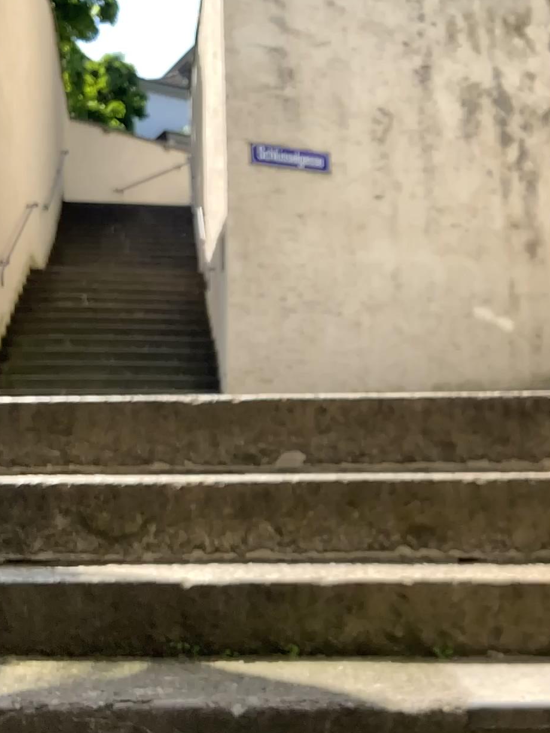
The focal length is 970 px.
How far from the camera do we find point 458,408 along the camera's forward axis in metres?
2.28

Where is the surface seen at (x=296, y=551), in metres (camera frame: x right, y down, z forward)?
(0.05, 0.39, 2.01)

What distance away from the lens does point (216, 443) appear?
2.32 m

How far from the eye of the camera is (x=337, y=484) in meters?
2.05

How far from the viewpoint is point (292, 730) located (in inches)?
57.2

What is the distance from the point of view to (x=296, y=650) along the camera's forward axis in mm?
1745

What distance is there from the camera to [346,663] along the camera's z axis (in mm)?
1675

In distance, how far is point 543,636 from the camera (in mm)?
1701

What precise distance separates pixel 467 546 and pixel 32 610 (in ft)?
2.89

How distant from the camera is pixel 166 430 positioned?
2336mm

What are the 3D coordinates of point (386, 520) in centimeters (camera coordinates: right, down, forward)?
(24, 33, 203)

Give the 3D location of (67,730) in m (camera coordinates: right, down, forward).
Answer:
(-0.32, 0.56, 1.46)

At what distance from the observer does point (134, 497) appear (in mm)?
2071
